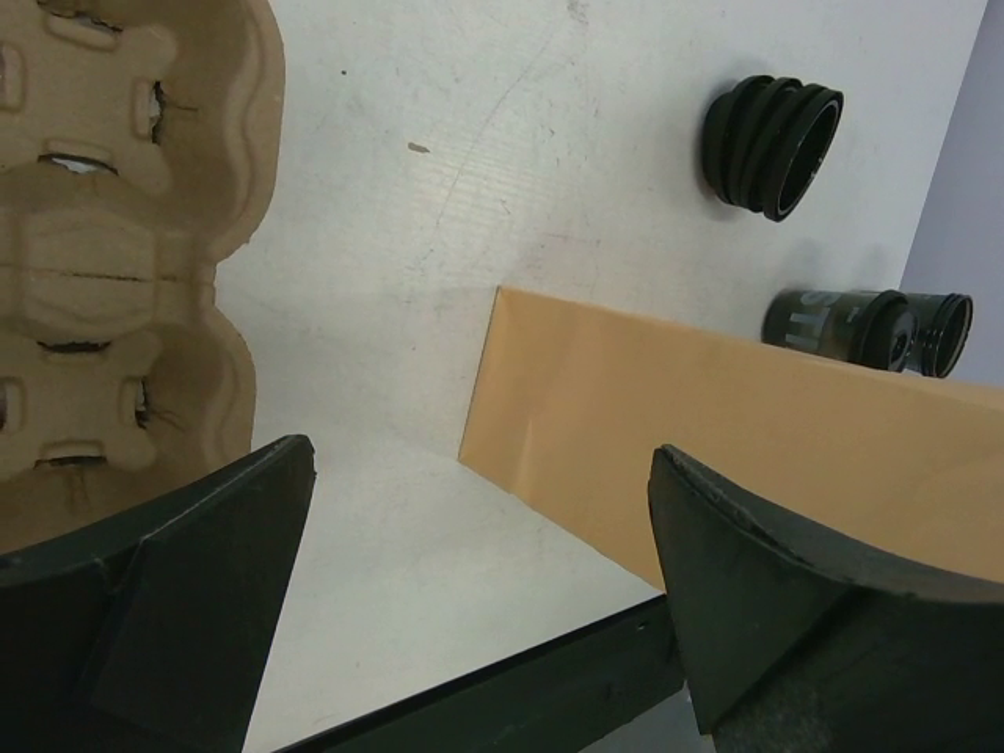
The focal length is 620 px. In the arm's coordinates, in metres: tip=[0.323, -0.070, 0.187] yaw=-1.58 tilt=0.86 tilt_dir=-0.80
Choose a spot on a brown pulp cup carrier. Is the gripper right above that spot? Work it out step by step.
Brown pulp cup carrier: pixel (141, 105)
Going straight down, the gripper lands at: (248, 323)
Offset right in the picture ~ -0.035 m
Offset up in the picture ~ 0.087 m
Picture right, in the arm's axes = (cos(yaw), sin(yaw)) = (cos(-1.58), sin(-1.58)) = (-0.009, -1.000)
Picture up, in the arm's axes = (-sin(yaw), cos(yaw)) = (1.000, -0.009)
Move = offset right * picture right + offset up * picture up = -0.035 * (-0.009, -1.000) + 0.087 * (1.000, -0.009) = (0.087, 0.034) m
New position = tip + move = (0.323, -0.070) + (0.087, 0.034) = (0.410, -0.036) m
Length of the move = sqrt(0.087**2 + 0.034**2) = 0.093 m
Lined up (within 0.02 m)? 0.093 >= 0.02, so no
